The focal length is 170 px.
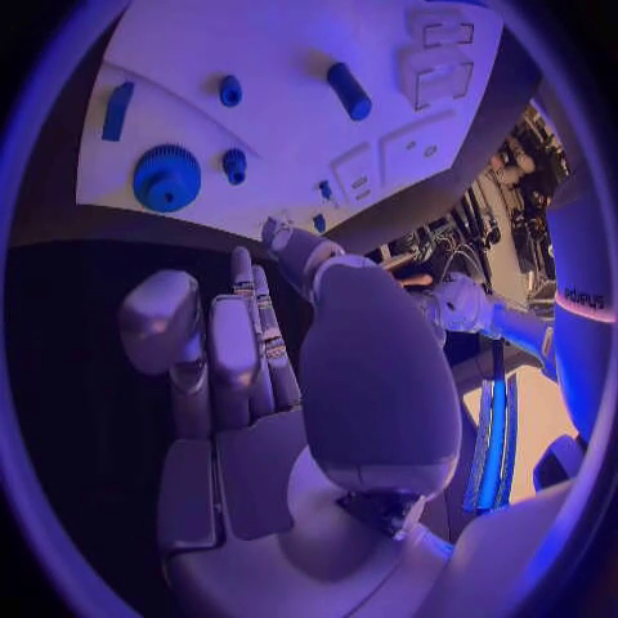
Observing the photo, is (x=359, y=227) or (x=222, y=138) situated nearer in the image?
(x=222, y=138)

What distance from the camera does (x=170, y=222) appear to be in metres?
0.166

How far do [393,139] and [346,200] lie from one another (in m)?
0.117

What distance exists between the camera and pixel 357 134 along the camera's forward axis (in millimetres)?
142

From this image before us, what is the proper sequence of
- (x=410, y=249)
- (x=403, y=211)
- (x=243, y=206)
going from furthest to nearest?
(x=410, y=249)
(x=403, y=211)
(x=243, y=206)

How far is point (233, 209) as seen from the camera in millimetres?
192

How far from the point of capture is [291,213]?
25.2 centimetres

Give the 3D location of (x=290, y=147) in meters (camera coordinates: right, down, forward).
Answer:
(-0.013, -0.123, 0.139)

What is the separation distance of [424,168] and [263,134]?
0.267 meters

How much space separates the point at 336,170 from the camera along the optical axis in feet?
0.616

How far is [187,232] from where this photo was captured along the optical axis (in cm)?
19.9

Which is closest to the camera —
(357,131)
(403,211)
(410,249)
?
(357,131)

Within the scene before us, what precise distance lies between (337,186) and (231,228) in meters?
0.160

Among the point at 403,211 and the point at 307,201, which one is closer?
the point at 307,201

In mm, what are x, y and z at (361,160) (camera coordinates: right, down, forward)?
(70, -145, 177)

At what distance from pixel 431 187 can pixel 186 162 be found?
442 millimetres

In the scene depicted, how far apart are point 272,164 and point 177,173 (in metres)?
0.092

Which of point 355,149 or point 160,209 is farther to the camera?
point 355,149

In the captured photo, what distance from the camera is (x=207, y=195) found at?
0.153 metres

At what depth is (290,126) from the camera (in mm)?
116

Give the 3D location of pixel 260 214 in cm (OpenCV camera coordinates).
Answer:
(-6.1, -10.5, 22.5)

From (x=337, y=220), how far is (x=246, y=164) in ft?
0.746

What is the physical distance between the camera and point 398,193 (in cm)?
29.2
